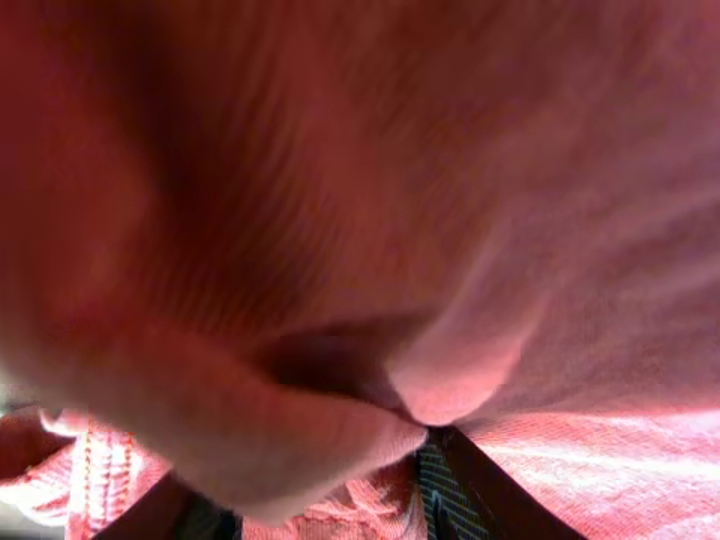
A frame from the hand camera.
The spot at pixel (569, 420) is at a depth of nine centimetres.
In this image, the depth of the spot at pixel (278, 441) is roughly seven centimetres.
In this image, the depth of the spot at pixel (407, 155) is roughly six centimetres.
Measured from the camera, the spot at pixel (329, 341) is seven centimetres away.
